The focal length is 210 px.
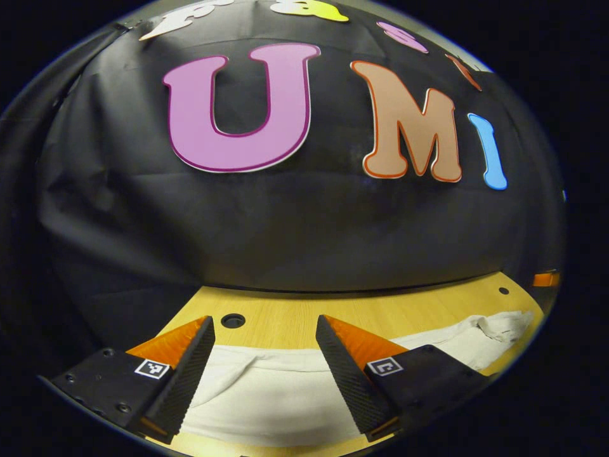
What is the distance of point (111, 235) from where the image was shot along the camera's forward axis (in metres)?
0.320

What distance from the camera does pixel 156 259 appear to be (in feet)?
1.274

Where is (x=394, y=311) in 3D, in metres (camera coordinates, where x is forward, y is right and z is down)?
(0.411, 0.224, 0.217)

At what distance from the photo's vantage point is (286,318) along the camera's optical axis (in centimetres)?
39.3

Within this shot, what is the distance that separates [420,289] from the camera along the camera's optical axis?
0.484m

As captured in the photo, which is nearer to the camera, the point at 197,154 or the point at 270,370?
the point at 270,370

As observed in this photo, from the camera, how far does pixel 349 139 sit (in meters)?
0.347

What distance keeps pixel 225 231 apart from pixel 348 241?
26.0cm

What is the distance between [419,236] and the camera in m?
0.436

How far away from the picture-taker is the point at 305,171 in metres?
0.366

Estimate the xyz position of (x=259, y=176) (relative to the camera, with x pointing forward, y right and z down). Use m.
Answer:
(0.362, -0.082, -0.111)

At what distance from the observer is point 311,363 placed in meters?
0.266

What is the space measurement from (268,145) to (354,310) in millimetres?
432

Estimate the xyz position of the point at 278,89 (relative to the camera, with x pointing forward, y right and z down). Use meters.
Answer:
(0.289, -0.030, -0.290)

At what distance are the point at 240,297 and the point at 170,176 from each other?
0.358 m

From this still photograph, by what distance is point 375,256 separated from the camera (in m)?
0.443

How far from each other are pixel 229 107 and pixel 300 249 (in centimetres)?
35.5

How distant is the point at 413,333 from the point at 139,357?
0.458 metres

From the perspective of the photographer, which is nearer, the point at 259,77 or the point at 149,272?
the point at 259,77

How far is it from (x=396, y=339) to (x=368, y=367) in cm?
33.5

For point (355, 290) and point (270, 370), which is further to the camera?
point (355, 290)
